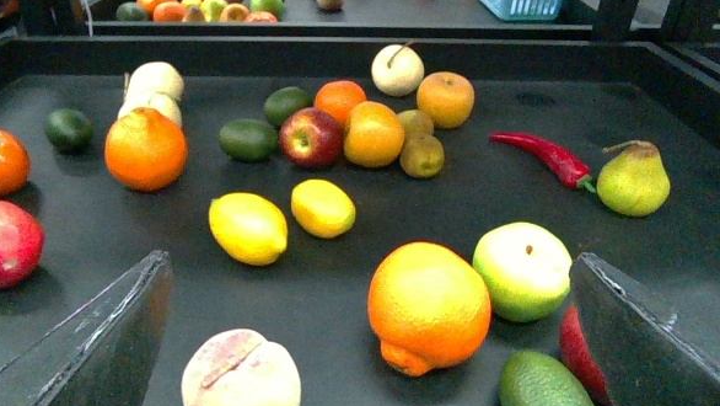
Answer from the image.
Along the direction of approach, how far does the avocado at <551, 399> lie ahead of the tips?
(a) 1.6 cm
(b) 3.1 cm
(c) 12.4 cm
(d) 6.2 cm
c

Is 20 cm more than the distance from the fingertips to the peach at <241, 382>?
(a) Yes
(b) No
b

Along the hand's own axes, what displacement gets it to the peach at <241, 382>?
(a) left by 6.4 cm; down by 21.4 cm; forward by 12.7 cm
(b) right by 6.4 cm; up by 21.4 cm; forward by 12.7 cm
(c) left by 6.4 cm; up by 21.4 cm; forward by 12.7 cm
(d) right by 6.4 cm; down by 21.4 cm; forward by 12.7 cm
a

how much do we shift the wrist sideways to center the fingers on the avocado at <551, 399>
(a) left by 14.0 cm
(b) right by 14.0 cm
b

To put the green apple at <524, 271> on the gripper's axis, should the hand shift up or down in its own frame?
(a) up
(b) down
b

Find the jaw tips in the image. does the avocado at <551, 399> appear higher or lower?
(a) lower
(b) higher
a

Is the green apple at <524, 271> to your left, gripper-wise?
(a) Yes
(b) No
b

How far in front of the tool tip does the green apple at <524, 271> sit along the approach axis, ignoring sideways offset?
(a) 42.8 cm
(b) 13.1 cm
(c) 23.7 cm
c

